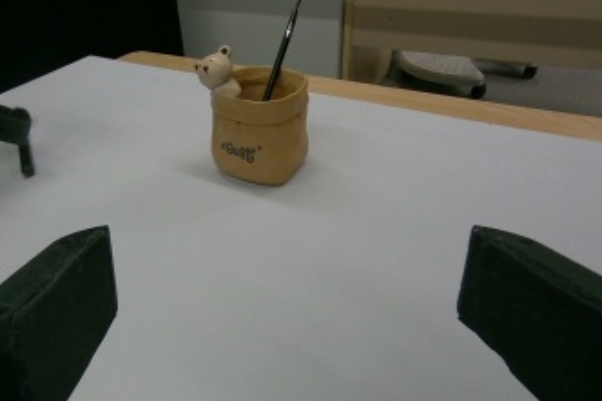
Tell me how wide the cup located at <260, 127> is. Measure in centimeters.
7.5

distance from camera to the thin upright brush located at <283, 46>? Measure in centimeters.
32.3

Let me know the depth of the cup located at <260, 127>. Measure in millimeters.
297

